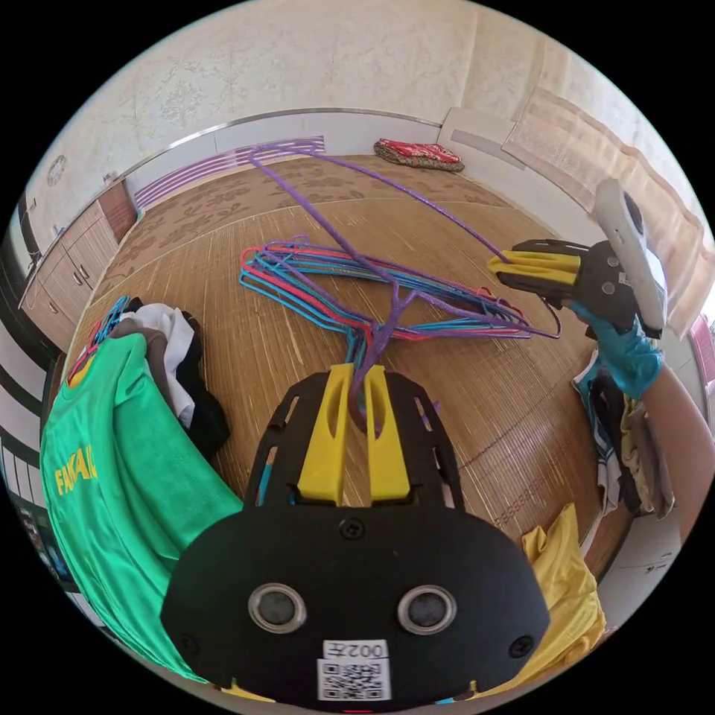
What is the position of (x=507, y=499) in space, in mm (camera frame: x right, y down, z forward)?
(207, 191, 214)

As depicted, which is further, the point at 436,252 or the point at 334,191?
the point at 334,191

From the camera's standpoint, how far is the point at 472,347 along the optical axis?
0.33m

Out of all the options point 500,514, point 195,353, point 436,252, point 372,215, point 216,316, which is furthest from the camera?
point 372,215

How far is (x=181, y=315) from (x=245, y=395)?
17.8 centimetres

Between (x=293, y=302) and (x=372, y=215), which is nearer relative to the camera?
(x=293, y=302)

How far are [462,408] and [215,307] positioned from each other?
461mm

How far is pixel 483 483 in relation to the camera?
0.23m

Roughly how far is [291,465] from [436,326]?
269 millimetres

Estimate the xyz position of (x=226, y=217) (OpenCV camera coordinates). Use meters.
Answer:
(-0.474, -0.515, 0.541)

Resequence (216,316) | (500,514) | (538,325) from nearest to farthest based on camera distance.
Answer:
(500,514)
(216,316)
(538,325)

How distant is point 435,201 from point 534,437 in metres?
0.92

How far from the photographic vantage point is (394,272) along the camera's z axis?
1.115 feet

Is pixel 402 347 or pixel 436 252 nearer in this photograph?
pixel 402 347

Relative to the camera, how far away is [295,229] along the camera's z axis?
1.587ft

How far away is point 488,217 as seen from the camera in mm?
692

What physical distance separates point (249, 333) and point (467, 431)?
364mm

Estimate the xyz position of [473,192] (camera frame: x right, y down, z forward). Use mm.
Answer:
(672, -1016, 893)

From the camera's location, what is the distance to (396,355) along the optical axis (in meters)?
0.31

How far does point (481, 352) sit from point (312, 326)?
0.29 m

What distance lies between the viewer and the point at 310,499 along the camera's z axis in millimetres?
60

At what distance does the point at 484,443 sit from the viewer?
0.836ft

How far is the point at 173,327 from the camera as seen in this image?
245 mm
